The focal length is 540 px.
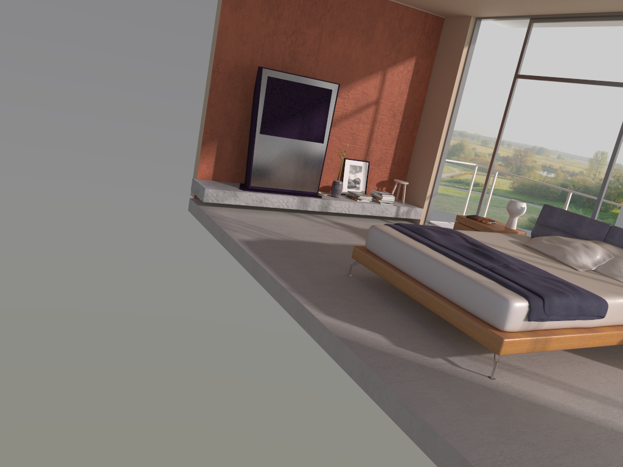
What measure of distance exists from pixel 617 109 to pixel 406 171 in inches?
727

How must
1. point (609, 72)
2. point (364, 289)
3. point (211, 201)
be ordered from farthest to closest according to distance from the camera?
point (609, 72), point (211, 201), point (364, 289)

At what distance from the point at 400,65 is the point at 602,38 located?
18.6 meters

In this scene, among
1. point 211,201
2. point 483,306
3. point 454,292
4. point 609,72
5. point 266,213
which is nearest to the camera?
point 483,306

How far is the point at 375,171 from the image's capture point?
8.55 meters

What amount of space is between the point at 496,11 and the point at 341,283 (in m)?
4.53

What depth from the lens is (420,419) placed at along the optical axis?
311cm

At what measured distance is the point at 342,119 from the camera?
7.99m

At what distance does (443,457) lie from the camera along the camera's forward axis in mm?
2935

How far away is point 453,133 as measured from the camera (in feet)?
79.7

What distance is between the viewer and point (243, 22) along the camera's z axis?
6.89 m

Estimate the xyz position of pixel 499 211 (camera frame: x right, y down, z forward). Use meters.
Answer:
(8.58, -0.98, 24.59)

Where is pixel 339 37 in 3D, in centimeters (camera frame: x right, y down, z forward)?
(39, -275, 756)

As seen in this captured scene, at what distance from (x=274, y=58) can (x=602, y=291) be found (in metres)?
4.91

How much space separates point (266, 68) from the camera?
6825mm

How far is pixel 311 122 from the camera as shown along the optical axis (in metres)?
7.29

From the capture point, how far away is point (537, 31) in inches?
897

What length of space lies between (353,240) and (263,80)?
2.32m

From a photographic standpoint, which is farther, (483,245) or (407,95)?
(407,95)

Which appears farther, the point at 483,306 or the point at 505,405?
the point at 483,306

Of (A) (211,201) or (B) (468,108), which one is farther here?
(B) (468,108)

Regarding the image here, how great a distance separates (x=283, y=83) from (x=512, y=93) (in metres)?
3.08

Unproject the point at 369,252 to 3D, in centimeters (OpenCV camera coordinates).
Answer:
(56, 18, 519)
